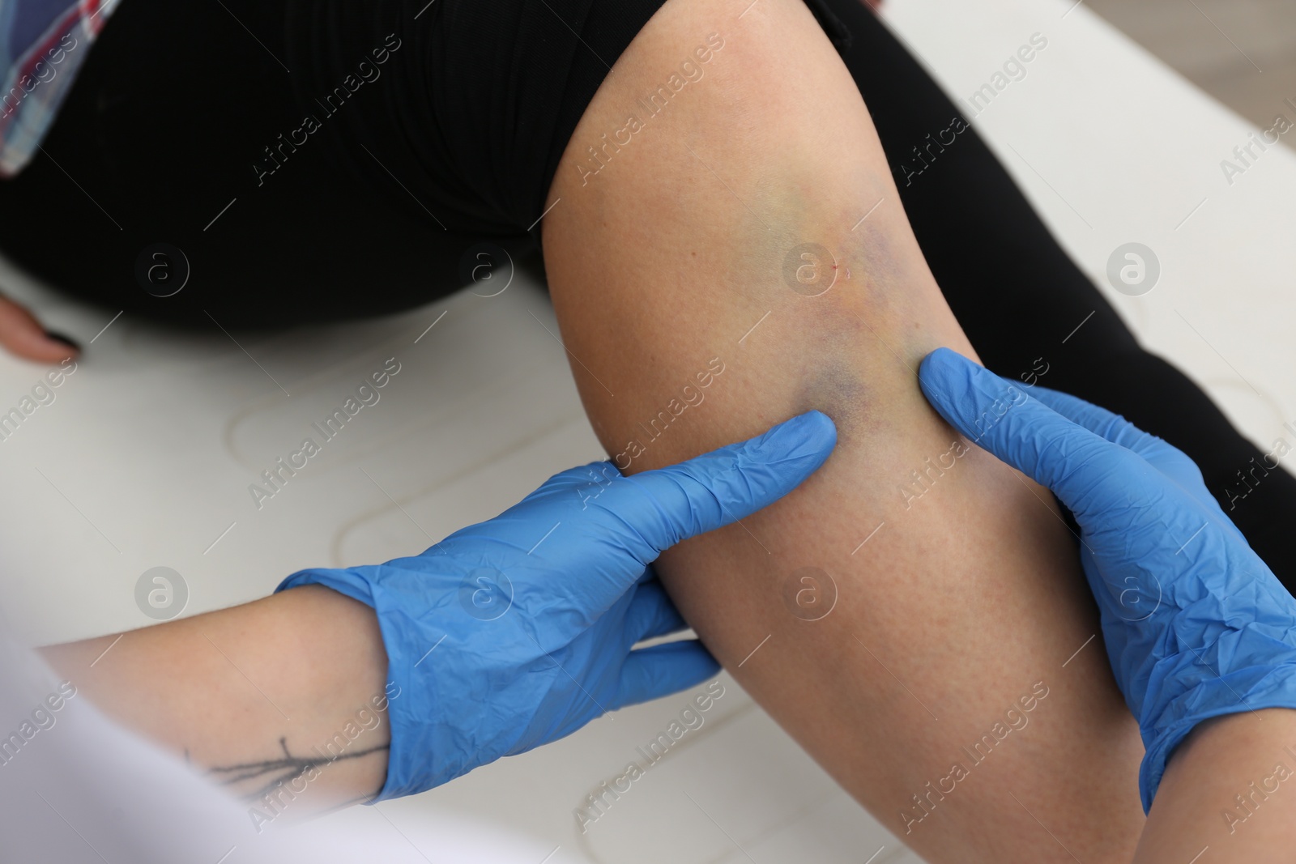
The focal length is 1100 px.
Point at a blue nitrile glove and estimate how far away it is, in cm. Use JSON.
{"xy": [555, 605], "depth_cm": 33.8}
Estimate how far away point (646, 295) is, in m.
0.321
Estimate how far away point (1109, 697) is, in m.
0.330
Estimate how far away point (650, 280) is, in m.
0.320
